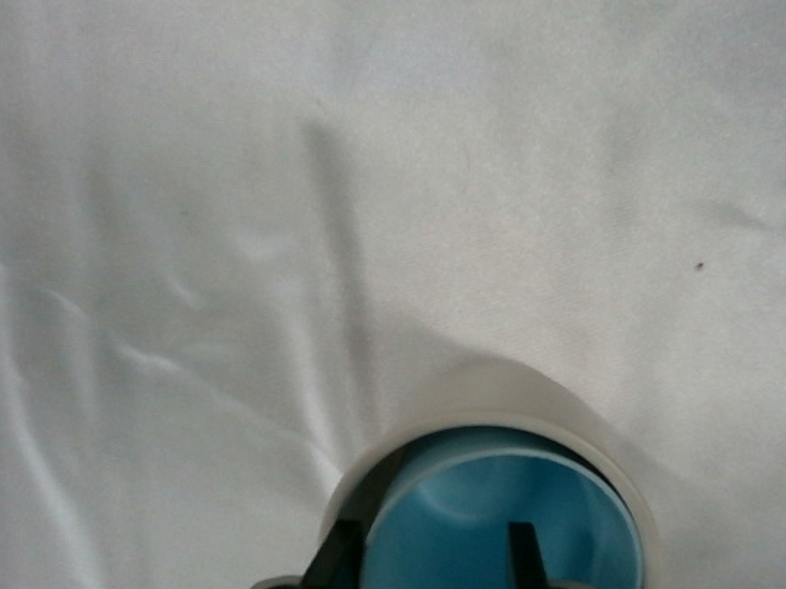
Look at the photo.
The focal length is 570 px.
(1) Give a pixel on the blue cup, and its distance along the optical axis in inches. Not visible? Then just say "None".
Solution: (x=478, y=582), 7.8 inches
